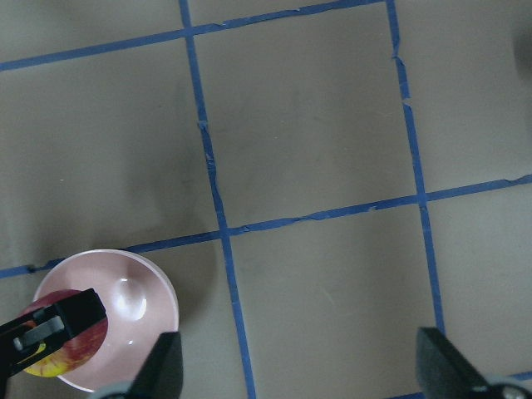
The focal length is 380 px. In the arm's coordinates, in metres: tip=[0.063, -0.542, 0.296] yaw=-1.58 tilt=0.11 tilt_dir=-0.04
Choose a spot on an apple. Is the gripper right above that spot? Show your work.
Apple: pixel (78, 349)
Where the gripper would land: (278, 252)
Error right in the picture ≈ -0.170 m
Error up in the picture ≈ -0.061 m
Picture right, in the arm's axes = (cos(yaw), sin(yaw)) = (cos(-1.58), sin(-1.58)) = (-0.009, -1.000)
Picture up, in the arm's axes = (-sin(yaw), cos(yaw)) = (1.000, -0.009)
Move = error right · picture right + error up · picture up = -0.170 · (-0.009, -1.000) + (-0.061) · (1.000, -0.009) = (-0.059, 0.171) m
Target = tip + move = (0.063, -0.542) + (-0.059, 0.171) = (0.004, -0.371) m
Distance to move = √((-0.059)² + 0.171²) = 0.181 m
Lined up (within 0.02 m)? 0.181 ≥ 0.02, so no
